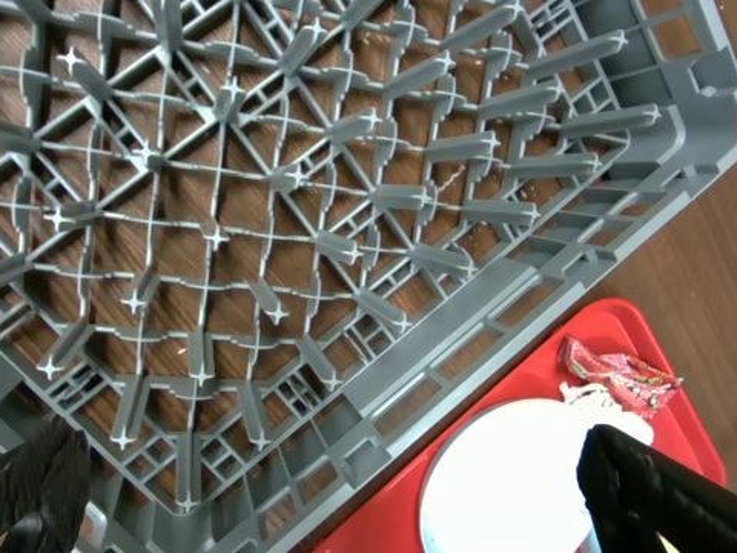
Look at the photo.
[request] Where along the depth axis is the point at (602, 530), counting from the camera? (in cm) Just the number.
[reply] 9.1
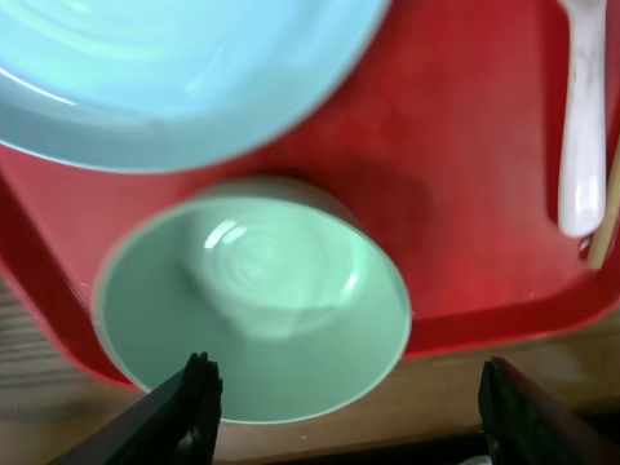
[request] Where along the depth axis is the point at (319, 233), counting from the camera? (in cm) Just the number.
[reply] 19.8
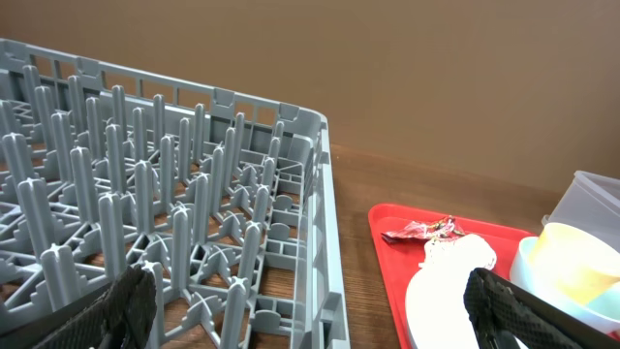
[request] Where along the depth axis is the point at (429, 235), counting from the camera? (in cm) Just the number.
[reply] 41.5
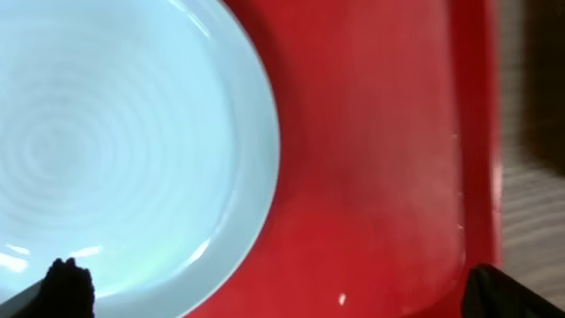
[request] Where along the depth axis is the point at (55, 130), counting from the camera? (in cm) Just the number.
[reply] 19.5
